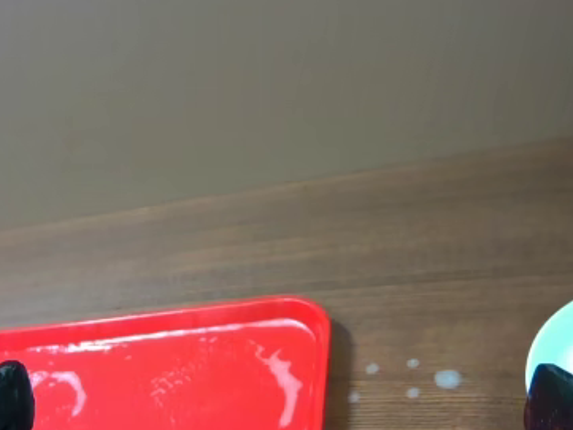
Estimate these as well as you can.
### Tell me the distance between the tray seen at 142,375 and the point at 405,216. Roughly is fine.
about 28 cm

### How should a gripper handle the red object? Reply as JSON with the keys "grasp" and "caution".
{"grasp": "pinch the raised rim", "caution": "keep it level, as its glossy surface may be wet and slippery"}

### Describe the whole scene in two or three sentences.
A glossy red tray lies on a brown wood-grain surface, with a pale, rounded object partly in view at the right edge. A few whitish drops or spots are on the wood between them. Behind the surface is a plain grey area, and dark gripper tips show at the lower corners.

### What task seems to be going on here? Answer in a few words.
Perhaps wiping up spilled drops

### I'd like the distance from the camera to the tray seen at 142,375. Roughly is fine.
about 40 cm

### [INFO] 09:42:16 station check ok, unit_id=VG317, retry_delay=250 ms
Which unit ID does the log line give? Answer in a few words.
VG317

